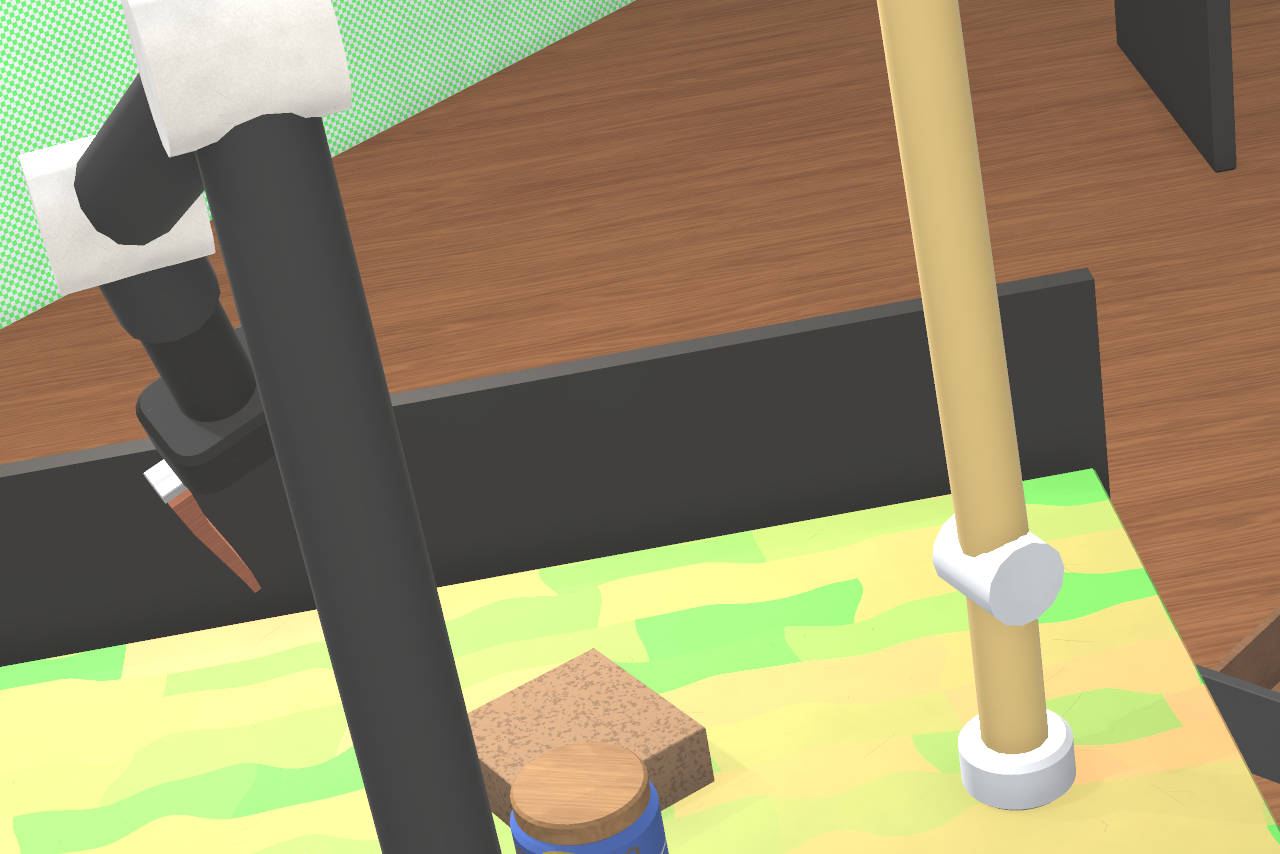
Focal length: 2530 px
- Less than 2 meters between the lens and the jar seen at (586, 803)?
- Yes.
- Depth reading at the surface at (652, 362)?
- 1.82 meters.
- If you stretched a string from the surface at (629, 478) straight to the jar seen at (586, 803), how long would it be?
- 0.50 meters.
- Measure the straight-line distance from the surface at (652, 362) to the surface at (1002, 186).
- 2.11 meters.
- The surface at (566, 428) is less than 2.4 meters from camera, true?
- Yes.
- In this photo, does the surface at (1002, 186) lie less than 6.3 meters from the point the shot was taken from?
- Yes.
- I'm trying to figure out if the surface at (629, 478) or the surface at (1266, 222) is closer to the camera. Which?
- The surface at (629, 478).
- Camera-to-surface at (382, 836) range?
- 1.05 meters.
